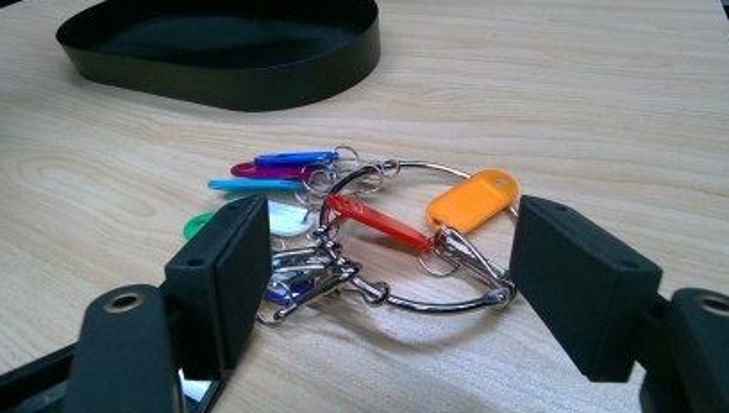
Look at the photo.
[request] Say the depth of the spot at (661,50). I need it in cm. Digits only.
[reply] 26.8
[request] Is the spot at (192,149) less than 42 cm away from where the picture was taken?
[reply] yes
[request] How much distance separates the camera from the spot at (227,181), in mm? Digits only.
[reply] 187
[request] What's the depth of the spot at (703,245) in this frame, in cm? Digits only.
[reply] 15.6
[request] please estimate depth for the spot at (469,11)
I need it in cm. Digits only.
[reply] 34.8
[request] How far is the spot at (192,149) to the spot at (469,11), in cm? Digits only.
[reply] 26.8
